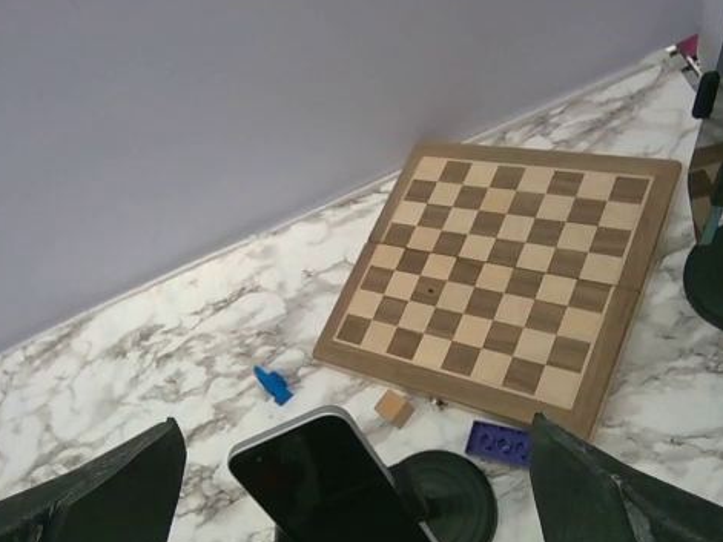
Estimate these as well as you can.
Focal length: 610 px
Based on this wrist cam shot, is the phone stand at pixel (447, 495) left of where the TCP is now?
no
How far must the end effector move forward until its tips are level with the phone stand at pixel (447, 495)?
Roughly 16.3 centimetres ahead of the tips.
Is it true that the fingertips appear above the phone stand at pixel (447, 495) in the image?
Yes.
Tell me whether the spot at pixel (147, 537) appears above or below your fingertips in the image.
In the image, the spot at pixel (147, 537) is below the fingertips.
